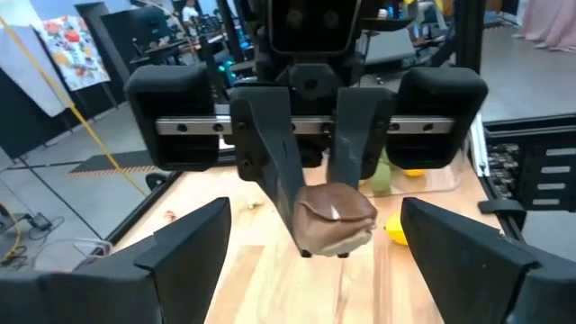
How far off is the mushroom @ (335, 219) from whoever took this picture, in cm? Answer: I'd say 8.9 centimetres.
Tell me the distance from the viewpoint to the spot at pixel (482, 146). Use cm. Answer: The camera is 55.9 centimetres from the spot at pixel (482, 146).
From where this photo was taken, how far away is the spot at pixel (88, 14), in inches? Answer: Looks like 191.3 inches.
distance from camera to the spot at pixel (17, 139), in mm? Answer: Its depth is about 3981 millimetres.
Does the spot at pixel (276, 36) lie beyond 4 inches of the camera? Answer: yes
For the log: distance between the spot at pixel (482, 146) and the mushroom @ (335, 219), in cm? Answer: My estimate is 59.2 centimetres.
